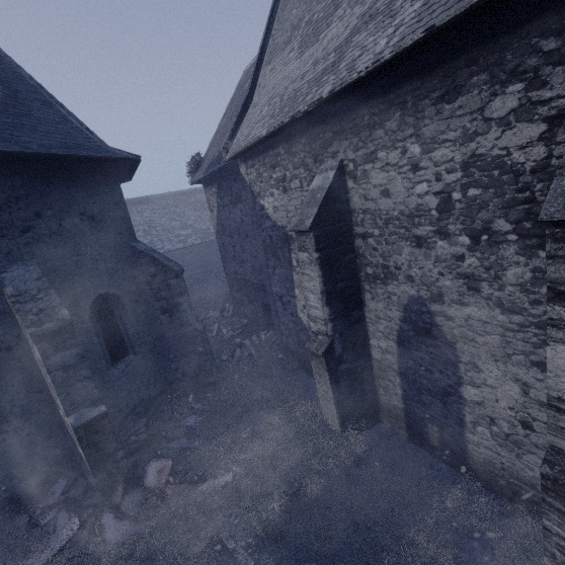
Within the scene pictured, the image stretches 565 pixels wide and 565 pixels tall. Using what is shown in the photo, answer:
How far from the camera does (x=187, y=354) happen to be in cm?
973

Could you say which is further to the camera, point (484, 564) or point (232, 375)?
point (232, 375)

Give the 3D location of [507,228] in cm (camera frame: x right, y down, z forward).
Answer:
(280, -68, 404)

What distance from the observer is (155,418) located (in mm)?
9151

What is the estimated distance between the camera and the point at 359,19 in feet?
17.9

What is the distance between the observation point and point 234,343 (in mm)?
12903

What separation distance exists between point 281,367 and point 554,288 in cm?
877

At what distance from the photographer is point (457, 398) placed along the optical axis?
550 cm

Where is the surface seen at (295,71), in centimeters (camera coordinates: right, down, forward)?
(29, -486, 740)

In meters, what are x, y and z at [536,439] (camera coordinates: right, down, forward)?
(3.51, 2.18, 4.54)

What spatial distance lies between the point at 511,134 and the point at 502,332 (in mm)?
2548

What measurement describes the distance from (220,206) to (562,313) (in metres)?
13.1

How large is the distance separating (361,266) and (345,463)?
3.82m

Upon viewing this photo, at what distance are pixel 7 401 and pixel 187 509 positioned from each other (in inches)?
165

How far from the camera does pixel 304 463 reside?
21.4 ft

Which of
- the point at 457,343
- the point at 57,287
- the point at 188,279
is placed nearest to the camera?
the point at 457,343

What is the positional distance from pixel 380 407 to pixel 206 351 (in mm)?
5181

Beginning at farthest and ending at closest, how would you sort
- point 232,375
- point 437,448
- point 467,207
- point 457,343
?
point 232,375
point 437,448
point 457,343
point 467,207

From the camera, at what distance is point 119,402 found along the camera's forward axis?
820 centimetres

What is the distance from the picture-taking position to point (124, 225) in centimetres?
880

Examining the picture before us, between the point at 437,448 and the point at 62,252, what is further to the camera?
the point at 62,252

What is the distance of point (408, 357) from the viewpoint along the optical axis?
6196 mm

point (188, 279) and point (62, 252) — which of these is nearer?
point (62, 252)
